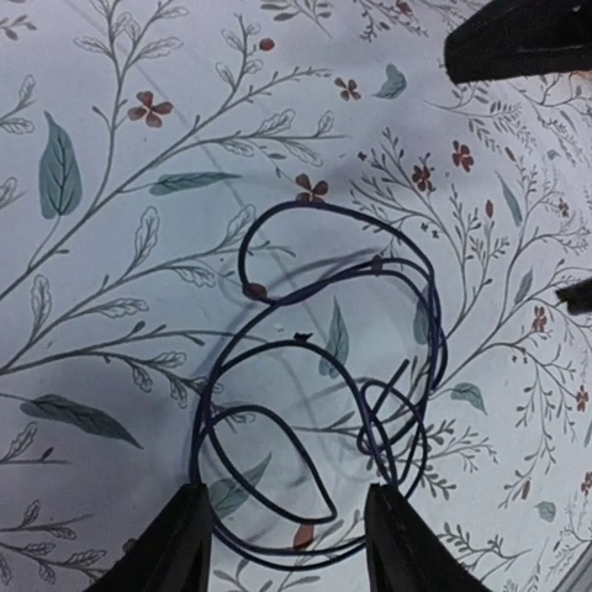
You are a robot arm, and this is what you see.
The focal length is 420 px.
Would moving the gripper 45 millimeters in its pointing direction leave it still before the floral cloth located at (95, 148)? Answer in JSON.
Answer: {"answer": true}
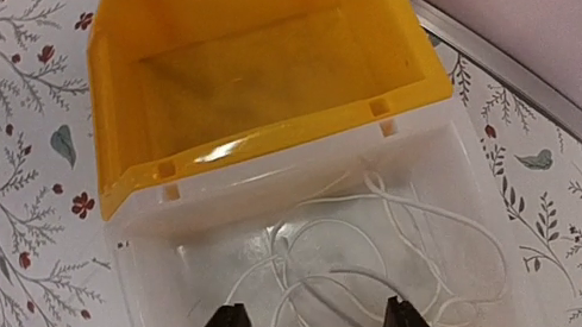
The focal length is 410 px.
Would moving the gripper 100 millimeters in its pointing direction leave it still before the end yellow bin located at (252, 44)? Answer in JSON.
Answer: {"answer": true}
